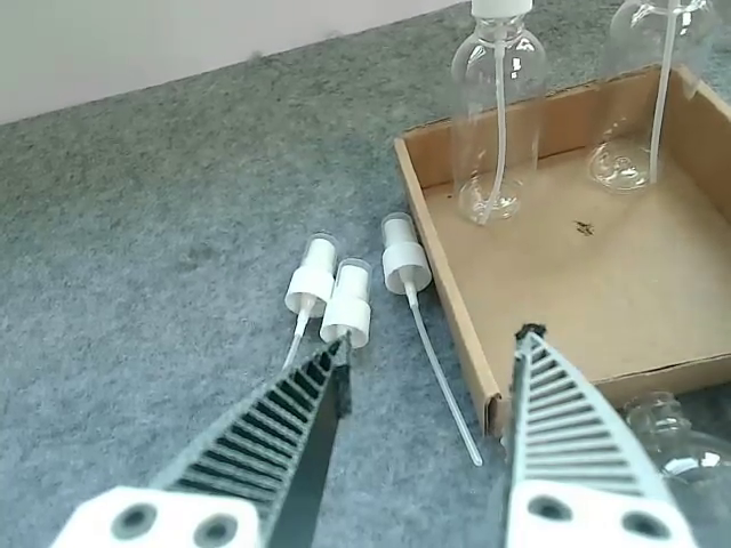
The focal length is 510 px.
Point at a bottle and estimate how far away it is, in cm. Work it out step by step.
Location: (498, 65)
Opposite edges: (454, 112), (539, 112)
Span in the image = 539 − 454 = 85 px
Real span ≈ 3.9 cm
Depth = focal length × real span ÷ span in the image = 510 × 3.9 ÷ 85 = 23.4 cm
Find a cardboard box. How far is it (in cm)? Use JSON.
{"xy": [631, 293], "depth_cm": 23.9}
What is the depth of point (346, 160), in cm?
33.1
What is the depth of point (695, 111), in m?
0.256
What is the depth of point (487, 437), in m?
0.213
